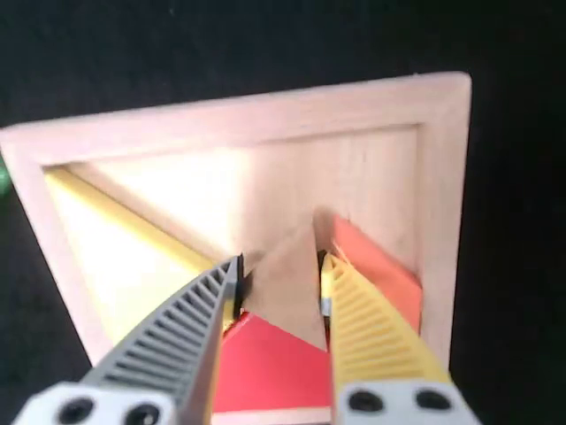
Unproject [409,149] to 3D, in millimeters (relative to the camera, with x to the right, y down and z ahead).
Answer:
(39, -20, 121)

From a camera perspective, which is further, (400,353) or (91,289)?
(91,289)

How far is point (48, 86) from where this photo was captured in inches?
4.43

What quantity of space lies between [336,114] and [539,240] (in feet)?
0.269

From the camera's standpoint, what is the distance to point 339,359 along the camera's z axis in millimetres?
87

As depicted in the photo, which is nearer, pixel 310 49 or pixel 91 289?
pixel 310 49

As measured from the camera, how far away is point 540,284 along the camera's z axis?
0.141 meters

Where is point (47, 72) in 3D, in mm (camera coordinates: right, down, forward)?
(-65, -39, 111)

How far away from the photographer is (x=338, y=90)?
0.371 feet

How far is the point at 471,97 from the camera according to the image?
0.380ft

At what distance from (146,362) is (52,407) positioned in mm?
19

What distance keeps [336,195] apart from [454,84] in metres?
0.046

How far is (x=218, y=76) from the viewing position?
11.2cm

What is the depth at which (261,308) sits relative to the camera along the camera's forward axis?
124 millimetres

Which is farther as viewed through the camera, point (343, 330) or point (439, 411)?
point (343, 330)

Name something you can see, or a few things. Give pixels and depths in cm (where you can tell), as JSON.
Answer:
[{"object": "tan wooden triangle", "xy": [286, 287]}, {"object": "tray", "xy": [240, 106], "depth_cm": 11.5}, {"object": "red triangle", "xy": [275, 363], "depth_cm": 14.8}]

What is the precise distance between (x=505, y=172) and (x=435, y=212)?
0.024 metres

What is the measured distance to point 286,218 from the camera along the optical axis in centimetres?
13.1
